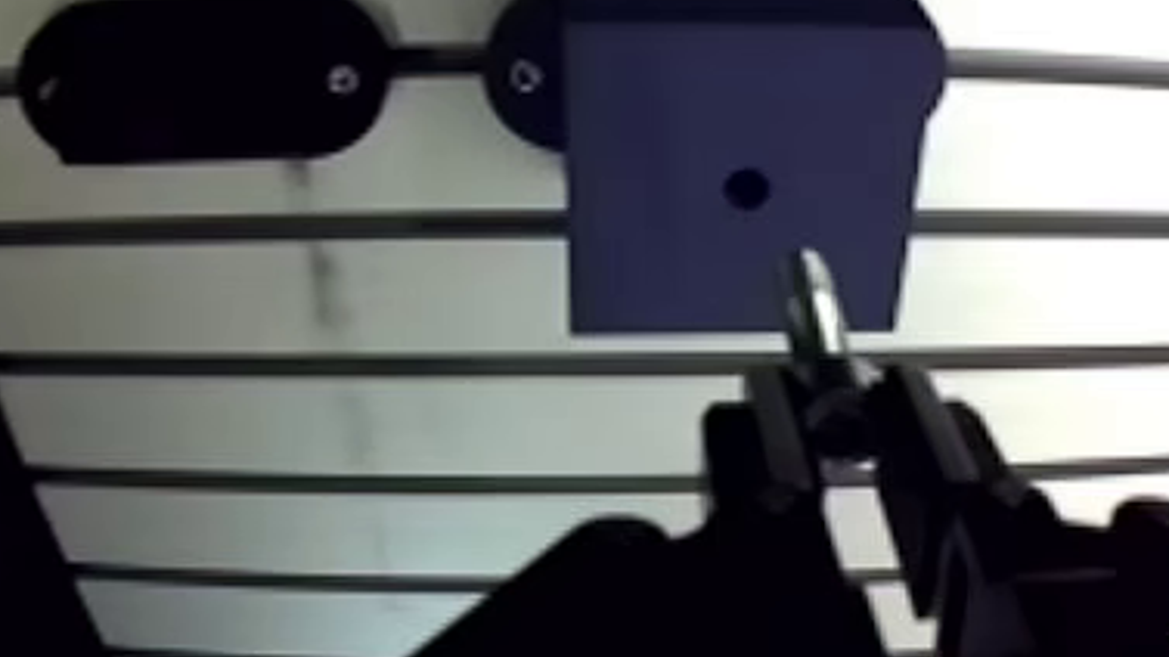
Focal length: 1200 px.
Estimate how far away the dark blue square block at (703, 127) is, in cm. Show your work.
Real span ≈ 7.3 cm
Opposite edges: (568, 127), (922, 127)
Span in pixels = 922 - 568 = 354 px
Distance from the camera = focal length * real span / span in pixels = 1200 * 7.3 / 354 = 24.7 cm
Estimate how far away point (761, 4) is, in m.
0.237
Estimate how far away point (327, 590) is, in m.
0.418
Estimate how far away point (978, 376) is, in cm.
36.8
